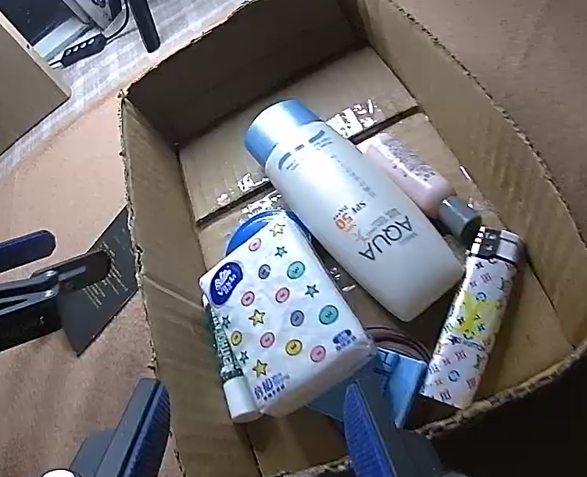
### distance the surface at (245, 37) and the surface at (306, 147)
They're about 109 mm apart.

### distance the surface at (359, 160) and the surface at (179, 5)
They're about 356 mm apart.

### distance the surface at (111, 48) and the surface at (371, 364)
They're about 463 mm apart.

